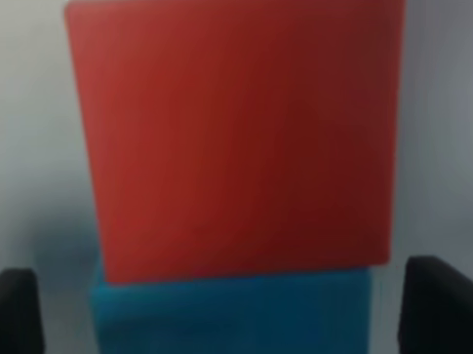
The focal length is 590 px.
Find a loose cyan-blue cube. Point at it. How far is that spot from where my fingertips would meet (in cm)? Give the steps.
Where the fingertips would meet: pixel (207, 290), depth ≈ 12.0 cm
Loose cyan-blue cube: pixel (227, 321), depth ≈ 8.7 cm
Ahead = object depth - fingertip depth = 8.7 - 12.0 = -3.3 cm
Right of the fingertips ≈ 0.2 cm
Down from the fingertips ≈ -0.4 cm
Straight-line distance = √(ahead² + right² + down²) = √((-3.3)² + 0.2² + (-0.4)²) = 3.3 cm
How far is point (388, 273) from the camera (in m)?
0.139
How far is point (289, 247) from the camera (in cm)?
8.3
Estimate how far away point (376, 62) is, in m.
0.073
